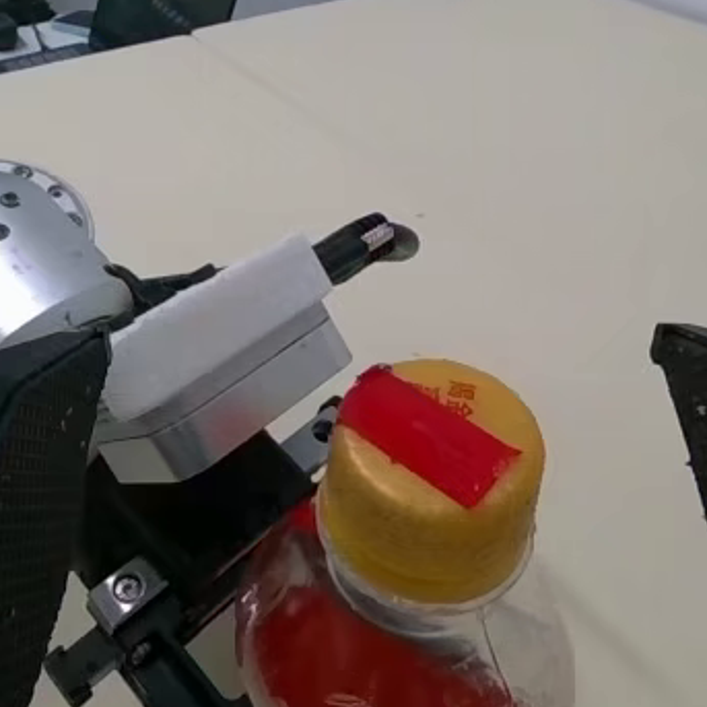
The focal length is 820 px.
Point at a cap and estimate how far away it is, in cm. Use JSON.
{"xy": [427, 541], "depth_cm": 10.9}
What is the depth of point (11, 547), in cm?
7.1
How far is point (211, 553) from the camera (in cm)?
16.8
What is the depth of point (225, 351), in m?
0.148
